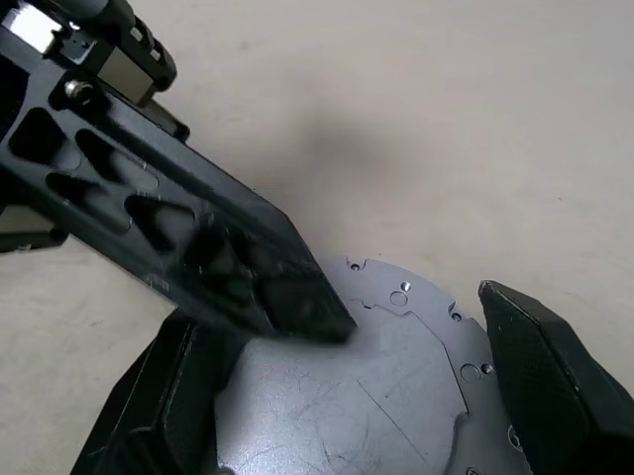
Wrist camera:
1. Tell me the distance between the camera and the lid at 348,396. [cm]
8.6 cm.
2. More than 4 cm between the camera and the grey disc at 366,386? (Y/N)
Y.
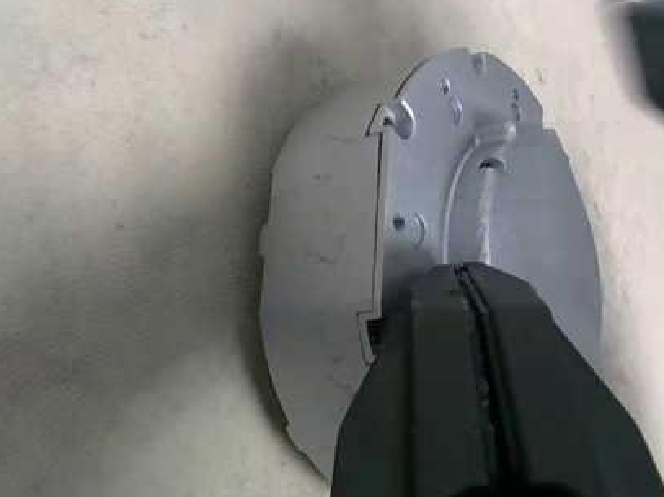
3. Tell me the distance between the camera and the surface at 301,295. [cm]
11.0 cm.
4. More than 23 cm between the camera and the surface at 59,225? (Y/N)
N.
